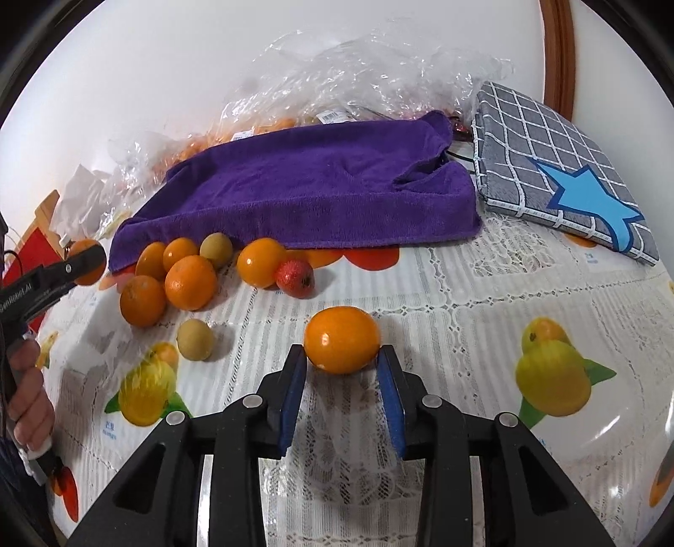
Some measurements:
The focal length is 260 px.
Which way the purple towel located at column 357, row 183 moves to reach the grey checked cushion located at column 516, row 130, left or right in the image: right.
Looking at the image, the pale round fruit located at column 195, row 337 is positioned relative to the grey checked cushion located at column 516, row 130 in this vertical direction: down.
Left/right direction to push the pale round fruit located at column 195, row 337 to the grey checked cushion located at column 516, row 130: right.
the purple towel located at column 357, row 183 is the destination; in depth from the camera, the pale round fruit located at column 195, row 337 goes farther
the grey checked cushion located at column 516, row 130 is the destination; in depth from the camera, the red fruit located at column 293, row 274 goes farther
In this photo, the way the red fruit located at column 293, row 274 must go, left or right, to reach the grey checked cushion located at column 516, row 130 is right.
